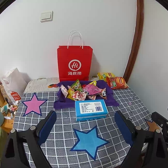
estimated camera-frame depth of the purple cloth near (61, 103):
40 cm
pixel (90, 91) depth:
46 cm
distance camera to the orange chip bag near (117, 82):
59 cm
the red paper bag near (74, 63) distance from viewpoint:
51 cm
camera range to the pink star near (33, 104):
40 cm
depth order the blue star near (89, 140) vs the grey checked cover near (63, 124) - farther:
The grey checked cover
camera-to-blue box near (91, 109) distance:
36 cm
